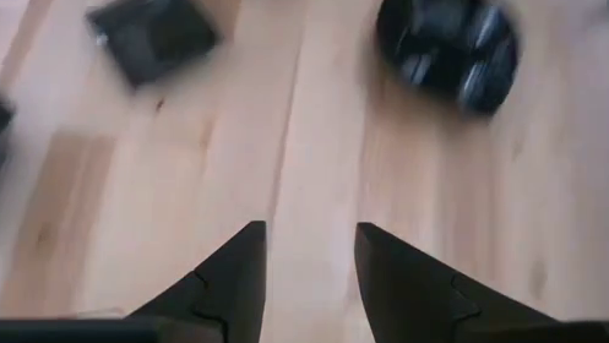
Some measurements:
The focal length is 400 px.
| the square plate at (153, 27) depth value (cm) | 24 |
| Euclidean the square plate at (153, 27)–the spot at pixel (504, 85) (cm) | 21 |
| nearer item, the spot at pixel (162, 60) vs the spot at pixel (539, 32) | spot at pixel (162, 60) |
| the round plate at (447, 38) depth from viewpoint (cm) | 25 |
| distance the spot at pixel (162, 60) to the round plate at (447, 38) (cm) | 17 |
